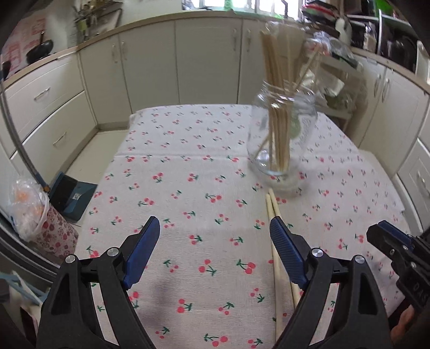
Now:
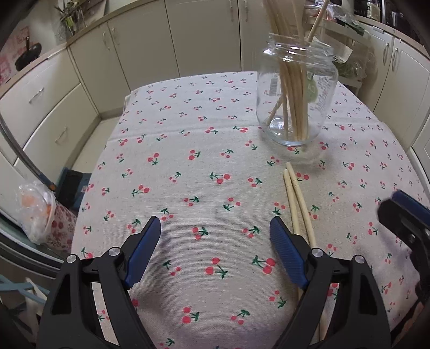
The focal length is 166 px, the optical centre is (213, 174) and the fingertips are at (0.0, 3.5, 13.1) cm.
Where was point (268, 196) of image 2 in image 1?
[251, 214]
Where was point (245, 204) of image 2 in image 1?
[232, 219]
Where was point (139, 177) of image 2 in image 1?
[145, 191]
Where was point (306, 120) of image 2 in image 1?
[288, 154]
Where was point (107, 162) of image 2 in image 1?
[114, 174]
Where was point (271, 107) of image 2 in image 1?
[260, 141]
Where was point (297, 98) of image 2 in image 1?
[281, 136]
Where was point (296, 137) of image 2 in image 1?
[278, 168]
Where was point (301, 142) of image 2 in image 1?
[282, 172]
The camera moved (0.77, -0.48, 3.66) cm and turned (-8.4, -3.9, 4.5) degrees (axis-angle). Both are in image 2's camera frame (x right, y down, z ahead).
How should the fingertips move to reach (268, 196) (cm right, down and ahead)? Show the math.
In image 1: (251, 214)
Lens distortion: too large to triangulate
Estimated depth ≈ 14.0 cm
Right of the camera ≈ 4.8 cm
Down from the camera ≈ 1.9 cm
Offset = (right, down, depth) − fingertips = (4.8, 1.9, 14.0) − (0.0, 3.5, 13.1) = (4.8, -1.6, 0.9) cm
Between the fingers? maybe
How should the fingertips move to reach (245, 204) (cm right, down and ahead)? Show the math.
In image 1: (232, 219)
Lens distortion: too large to triangulate
Estimated depth ≈ 13.8 cm
Right of the camera = (x − centre x) × depth / focal length = (245 − 213) × 13.8 / 166 = 2.7 cm
Down from the camera = (y − centre y) × depth / focal length = (204 − 174) × 13.8 / 166 = 2.5 cm
Offset = (right, down, depth) − fingertips = (2.7, 2.5, 13.8) − (0.0, 3.5, 13.1) = (2.7, -1.0, 0.7) cm
Between the fingers? maybe
